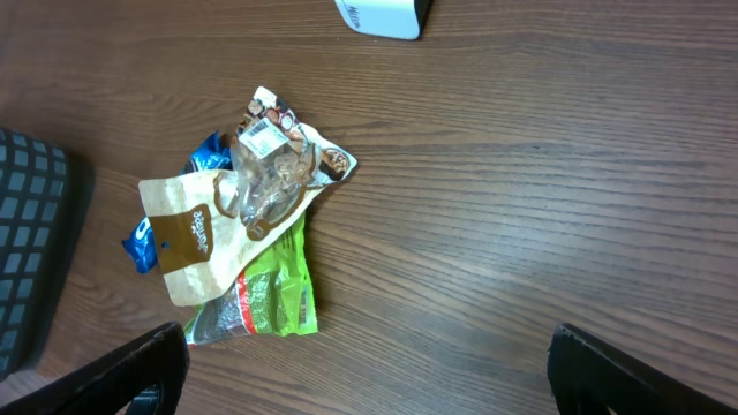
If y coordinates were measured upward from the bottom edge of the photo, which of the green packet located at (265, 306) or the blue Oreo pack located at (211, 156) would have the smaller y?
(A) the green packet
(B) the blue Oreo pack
(A) the green packet
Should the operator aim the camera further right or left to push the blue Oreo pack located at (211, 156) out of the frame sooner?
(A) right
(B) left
(A) right
